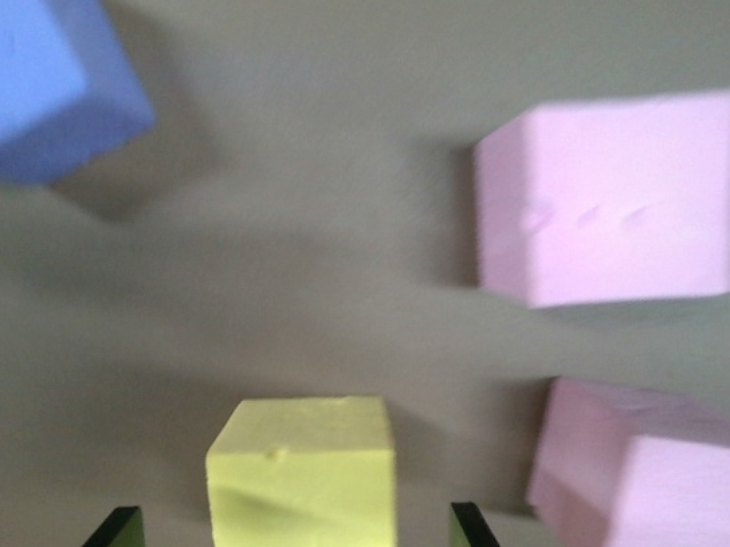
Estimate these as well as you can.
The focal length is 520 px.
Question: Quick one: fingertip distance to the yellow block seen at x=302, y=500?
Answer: About 1.1cm.

